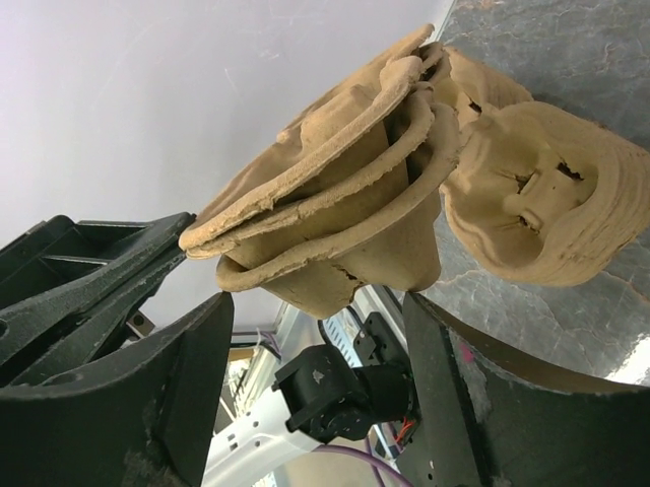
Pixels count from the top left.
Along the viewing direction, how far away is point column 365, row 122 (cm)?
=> 10.3 cm
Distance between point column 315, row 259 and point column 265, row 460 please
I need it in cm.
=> 33.6 cm
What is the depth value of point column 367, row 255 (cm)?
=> 12.8 cm
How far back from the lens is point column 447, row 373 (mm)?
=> 99 mm
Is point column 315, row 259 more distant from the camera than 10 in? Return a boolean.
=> false
